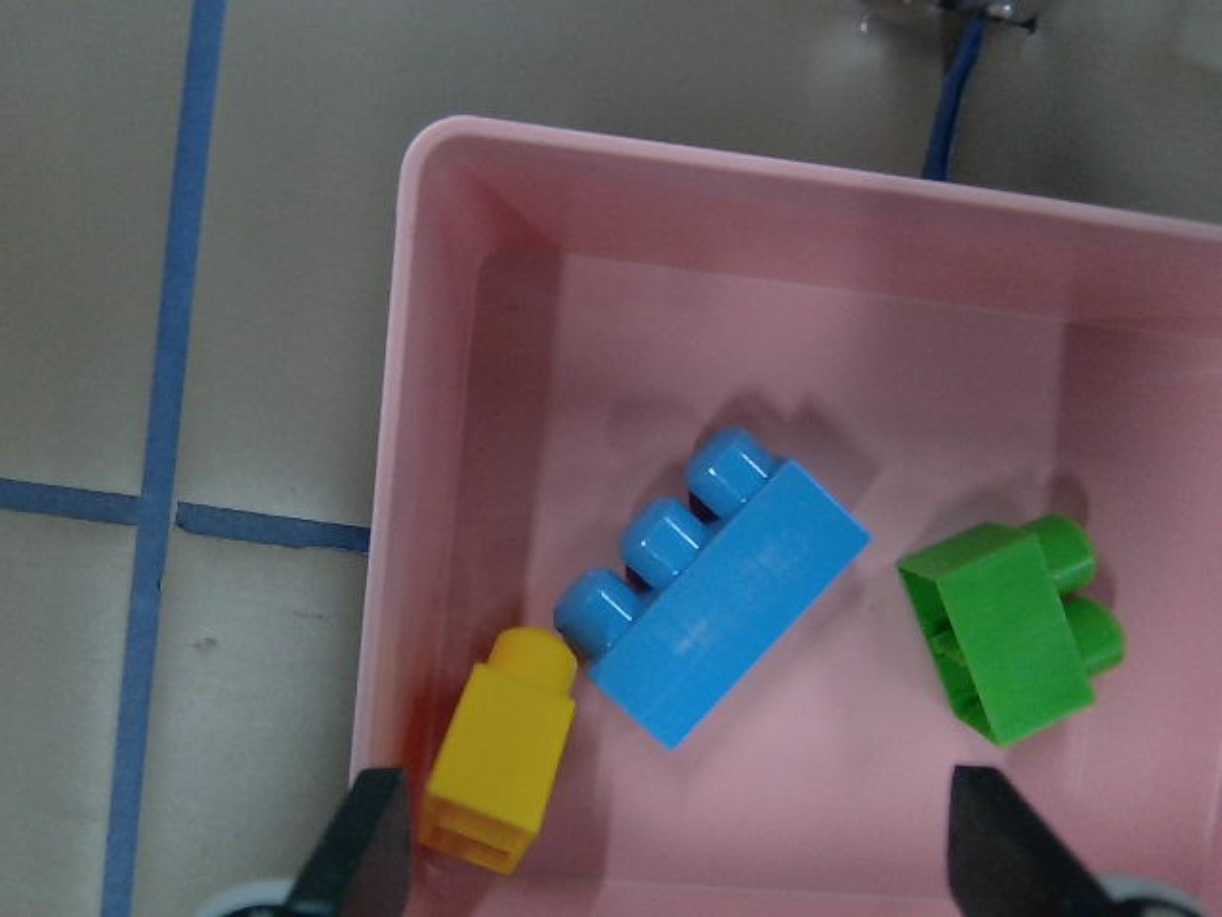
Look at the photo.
[request] Turn the image a quarter turn counterclockwise. Which of the blue block at pixel (732,577) or the yellow block at pixel (499,759) would then be further left?
[reply] the blue block
[request] Using pixel coordinates with the origin at the top-left corner, does the yellow block at pixel (499,759) have a larger x value than the blue block at pixel (732,577)?
[reply] no
[request] Sweeping upward from the bottom border of the picture, would the blue block at pixel (732,577) be reached after the yellow block at pixel (499,759)?
[reply] yes
[request] Sweeping your eyes right to left across the picture, which one do you see second, the yellow block at pixel (499,759) or the blue block at pixel (732,577)?
[reply] the yellow block
